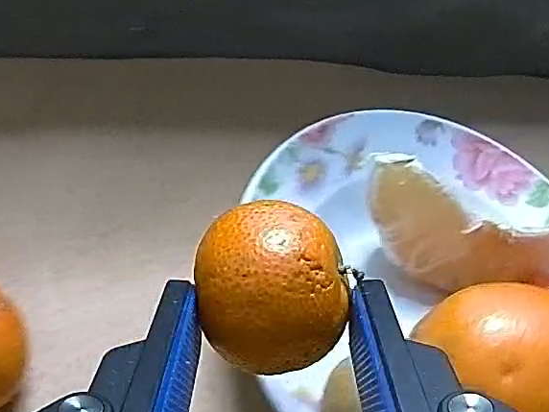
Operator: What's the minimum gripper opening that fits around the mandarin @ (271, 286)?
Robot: 3.0 cm.
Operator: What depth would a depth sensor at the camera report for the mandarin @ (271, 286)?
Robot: 10.8 cm.
